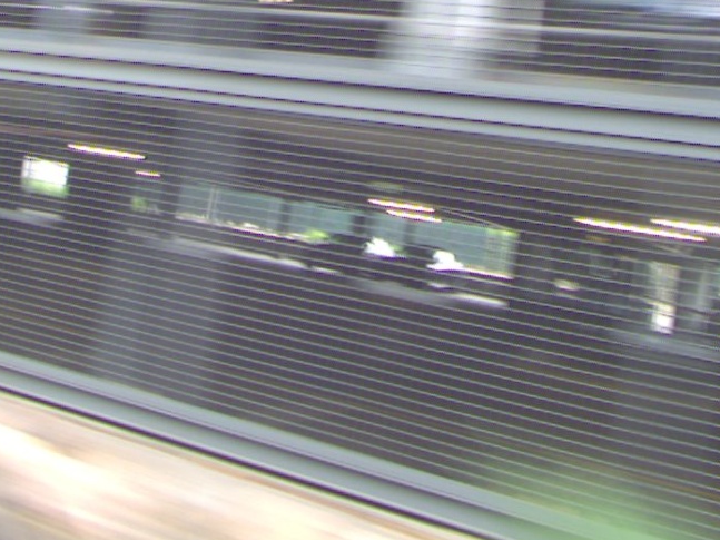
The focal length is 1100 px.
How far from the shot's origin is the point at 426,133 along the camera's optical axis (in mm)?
5398

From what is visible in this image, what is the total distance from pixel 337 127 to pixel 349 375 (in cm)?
715

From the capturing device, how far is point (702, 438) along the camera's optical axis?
12.9m

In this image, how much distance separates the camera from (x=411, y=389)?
12813 millimetres

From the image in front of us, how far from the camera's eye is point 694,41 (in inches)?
200

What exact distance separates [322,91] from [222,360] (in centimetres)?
735

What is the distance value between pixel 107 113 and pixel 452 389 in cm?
738

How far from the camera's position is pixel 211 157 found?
5.93 m

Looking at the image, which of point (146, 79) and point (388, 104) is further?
point (146, 79)

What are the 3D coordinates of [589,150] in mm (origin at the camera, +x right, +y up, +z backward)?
(1020, 525, -5061)

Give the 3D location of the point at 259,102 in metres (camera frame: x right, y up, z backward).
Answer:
(-0.53, 0.84, -5.69)

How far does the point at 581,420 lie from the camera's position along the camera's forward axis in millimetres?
12728

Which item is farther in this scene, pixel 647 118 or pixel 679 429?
pixel 679 429

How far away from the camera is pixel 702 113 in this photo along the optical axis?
482 centimetres

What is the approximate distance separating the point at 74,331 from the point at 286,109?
25.7ft

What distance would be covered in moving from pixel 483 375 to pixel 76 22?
31.5 ft

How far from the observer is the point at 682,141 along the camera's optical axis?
4.87m

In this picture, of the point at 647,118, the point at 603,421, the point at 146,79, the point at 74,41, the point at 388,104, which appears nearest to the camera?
the point at 647,118

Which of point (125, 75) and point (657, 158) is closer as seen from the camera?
point (657, 158)

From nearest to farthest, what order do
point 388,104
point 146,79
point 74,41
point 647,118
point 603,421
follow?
point 647,118
point 388,104
point 146,79
point 74,41
point 603,421

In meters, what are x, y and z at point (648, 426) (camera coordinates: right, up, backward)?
(3.23, -1.68, -13.18)

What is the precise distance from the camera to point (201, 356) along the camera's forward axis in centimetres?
1250

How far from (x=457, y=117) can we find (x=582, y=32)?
0.73 m
